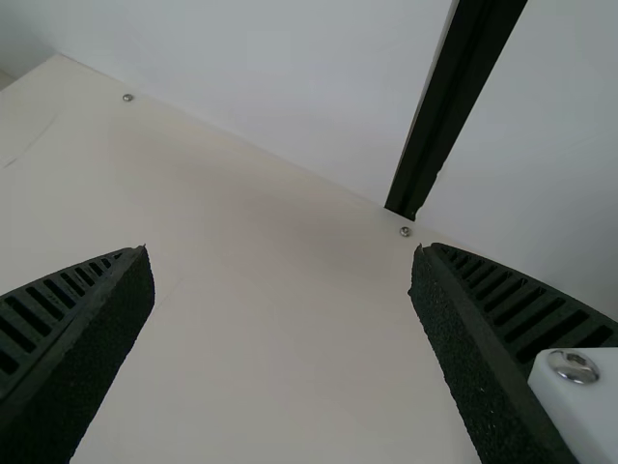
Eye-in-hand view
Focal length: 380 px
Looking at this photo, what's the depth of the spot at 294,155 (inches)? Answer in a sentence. The distance from the camera to the spot at 294,155 is 19.0 inches.
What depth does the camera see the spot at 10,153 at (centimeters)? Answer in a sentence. The camera is separated from the spot at 10,153 by 49.4 centimeters.
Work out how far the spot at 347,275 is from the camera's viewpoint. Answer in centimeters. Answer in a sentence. Looking through the camera, the spot at 347,275 is about 42.1 centimeters away.
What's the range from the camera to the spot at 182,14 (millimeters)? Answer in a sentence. The spot at 182,14 sits 397 millimeters from the camera.
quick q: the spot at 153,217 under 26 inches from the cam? Yes
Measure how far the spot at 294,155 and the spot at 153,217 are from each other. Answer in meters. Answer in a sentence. distance from the spot at 294,155 to the spot at 153,217 is roughly 0.189 meters
